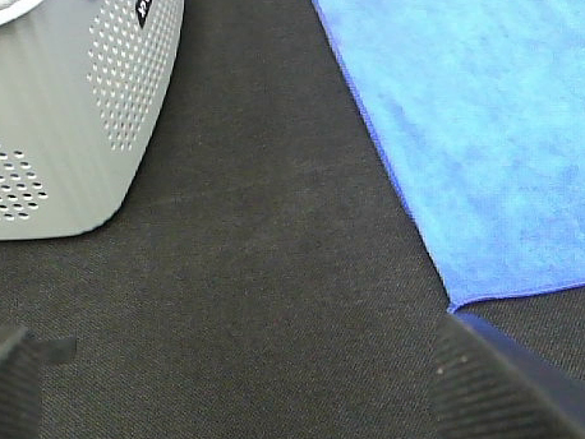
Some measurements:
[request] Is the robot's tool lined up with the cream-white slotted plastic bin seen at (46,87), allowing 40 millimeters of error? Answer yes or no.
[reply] No.
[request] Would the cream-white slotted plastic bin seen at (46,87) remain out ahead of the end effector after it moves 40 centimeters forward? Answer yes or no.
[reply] No.
